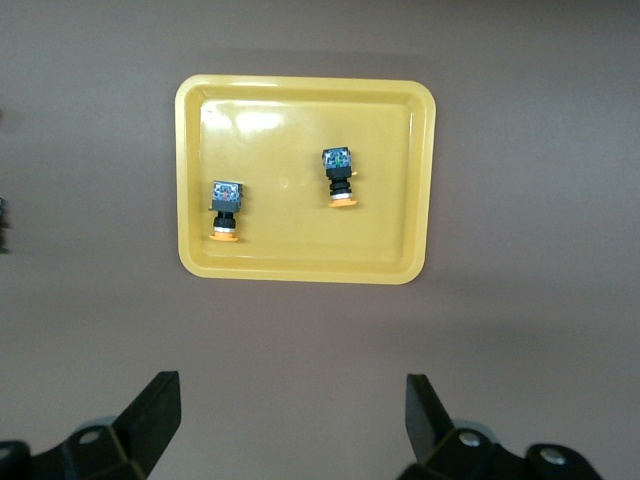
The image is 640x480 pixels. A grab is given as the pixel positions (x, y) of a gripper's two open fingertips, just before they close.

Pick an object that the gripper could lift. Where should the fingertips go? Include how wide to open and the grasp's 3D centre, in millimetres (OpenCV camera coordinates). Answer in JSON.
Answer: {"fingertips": [[319, 179], [358, 174]], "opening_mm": 52, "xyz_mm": [22, -87, 526]}

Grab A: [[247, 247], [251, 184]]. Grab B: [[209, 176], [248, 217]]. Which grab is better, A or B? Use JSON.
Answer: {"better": "B", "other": "slips"}

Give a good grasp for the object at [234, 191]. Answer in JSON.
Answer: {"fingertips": [[207, 207], [248, 213]]}

